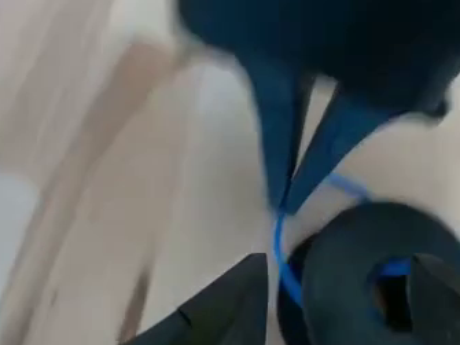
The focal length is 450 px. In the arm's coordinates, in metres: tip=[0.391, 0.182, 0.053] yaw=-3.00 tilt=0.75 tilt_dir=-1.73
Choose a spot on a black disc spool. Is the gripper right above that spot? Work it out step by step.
Black disc spool: at (348, 334)
Spot straight below the gripper: (293, 304)
Gap right in the picture ~ 0.018 m
Gap up in the picture ~ -0.010 m
Picture right, in the arm's axes = (cos(yaw), sin(yaw)) = (cos(-3.00), sin(-3.00)) = (-0.990, -0.141)
Picture up, in the arm's axes = (-sin(yaw), cos(yaw)) = (0.141, -0.990)
Move = gap right * picture right + gap up * picture up = 0.018 * (-0.990, -0.141) + (-0.010) * (0.141, -0.990) = (-0.019, 0.007) m
Target = tip + move = (0.391, 0.182) + (-0.019, 0.007) = (0.372, 0.189) m
Length of the move = sqrt((-0.019)**2 + 0.007**2) = 0.02025 m
Lined up (within 0.02 m)? 0.02025 >= 0.02, so no
